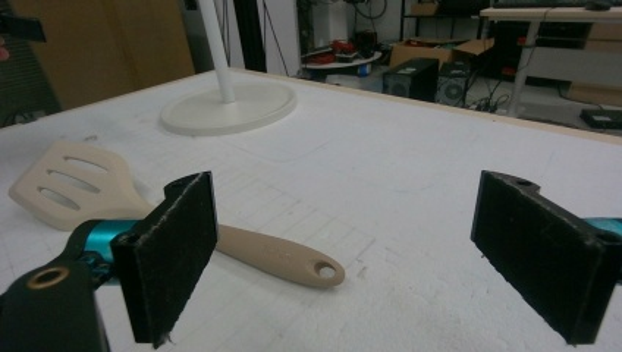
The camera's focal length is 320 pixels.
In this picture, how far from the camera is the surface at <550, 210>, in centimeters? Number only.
7.0
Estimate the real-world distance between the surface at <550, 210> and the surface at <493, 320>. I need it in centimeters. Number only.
13.3
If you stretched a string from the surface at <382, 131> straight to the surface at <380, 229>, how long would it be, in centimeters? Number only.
17.8
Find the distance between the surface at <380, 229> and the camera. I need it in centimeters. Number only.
24.0
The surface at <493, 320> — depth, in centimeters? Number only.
17.2
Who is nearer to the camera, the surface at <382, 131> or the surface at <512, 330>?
surface at <512, 330>
